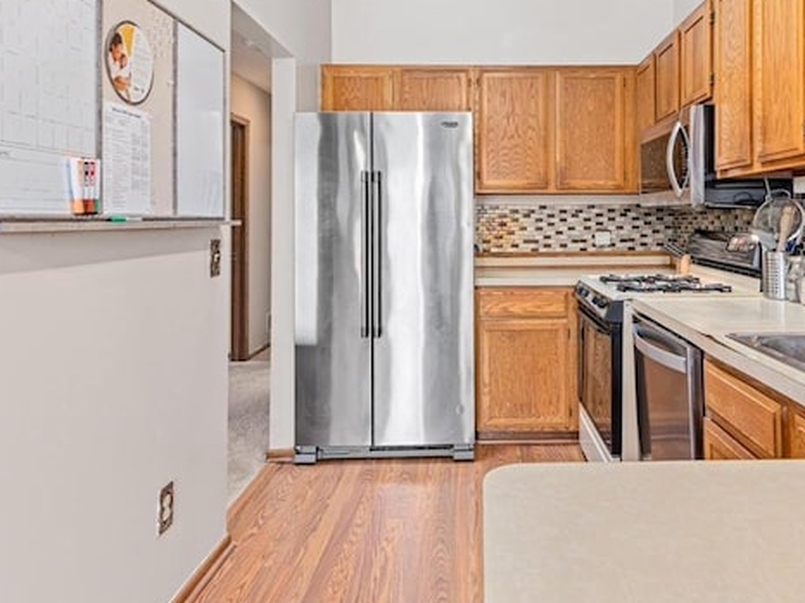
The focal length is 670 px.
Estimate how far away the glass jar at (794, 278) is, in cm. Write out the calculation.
Edges: (795, 255), (792, 302)
Physical span: about 17.8 cm
Span in the image = sqrt((795 - 792)^2 + (302 - 255)^2) = 47 px
Distance = focal length * physical span / span in the image = 670 * 17.8 / 47 = 253.7 cm
